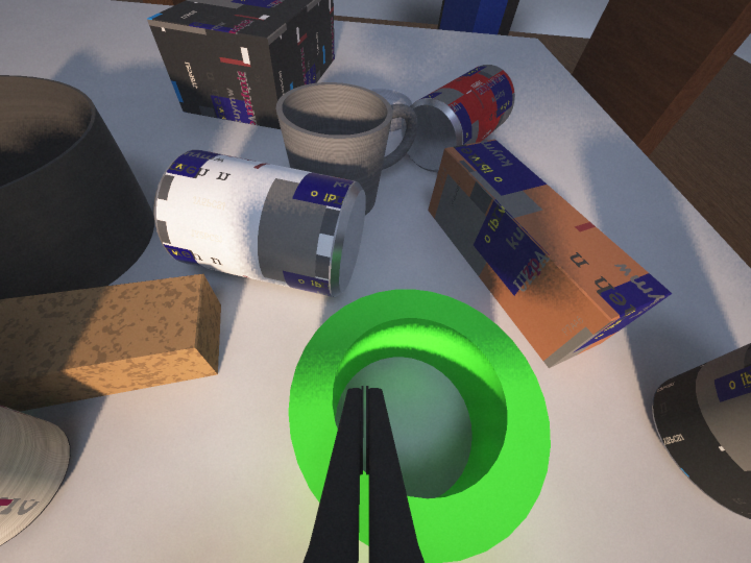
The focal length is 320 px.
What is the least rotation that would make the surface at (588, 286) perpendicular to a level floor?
89°
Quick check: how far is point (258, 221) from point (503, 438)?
16 cm
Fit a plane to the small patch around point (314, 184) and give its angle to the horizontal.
5°
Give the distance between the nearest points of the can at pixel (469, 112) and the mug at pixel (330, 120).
1 cm
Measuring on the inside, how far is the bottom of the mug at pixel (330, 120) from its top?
7 cm
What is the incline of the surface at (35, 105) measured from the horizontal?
90°
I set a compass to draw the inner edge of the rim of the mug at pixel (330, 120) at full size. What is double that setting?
7 cm
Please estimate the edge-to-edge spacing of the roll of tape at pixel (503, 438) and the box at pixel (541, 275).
4 cm
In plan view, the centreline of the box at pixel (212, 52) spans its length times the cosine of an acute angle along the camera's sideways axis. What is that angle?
79°
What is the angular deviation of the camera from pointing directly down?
37°
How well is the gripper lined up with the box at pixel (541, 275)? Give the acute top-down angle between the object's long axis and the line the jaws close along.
67°
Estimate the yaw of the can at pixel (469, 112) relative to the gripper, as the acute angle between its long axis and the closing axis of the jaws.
51°
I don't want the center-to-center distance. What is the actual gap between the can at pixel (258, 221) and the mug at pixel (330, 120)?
1 cm
